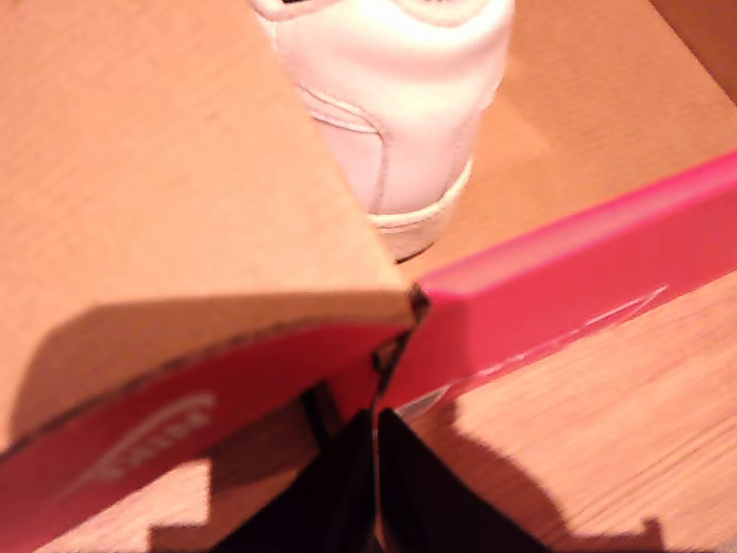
Can you tell if point <334, 61> is more than 20 cm away from the camera?
a) Yes b) No
b)
How far from the camera would you say point <256, 47> is?
a) 5 cm b) 7 cm c) 3 cm d) 11 cm
d)
Is the separation between point <0, 128> and the camera under 7.8 cm?
a) Yes b) No
b)
